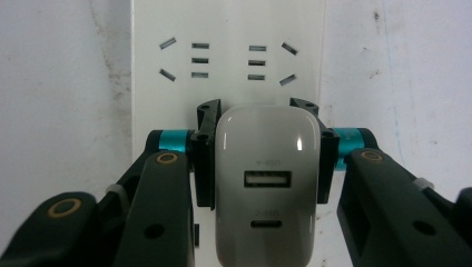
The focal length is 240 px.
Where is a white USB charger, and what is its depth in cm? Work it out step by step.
Position in the image: (267, 188)
Endpoints: (215, 185), (317, 185)
Span in the image = 317 - 215 = 102 px
True span ≈ 3.4 cm
Distance = focal length · true span / span in the image = 240 · 3.4 / 102 = 8.0 cm
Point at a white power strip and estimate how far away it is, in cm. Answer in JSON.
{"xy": [234, 33], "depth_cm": 10.6}
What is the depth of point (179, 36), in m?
0.105
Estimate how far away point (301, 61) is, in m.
0.107
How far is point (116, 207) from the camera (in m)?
0.069
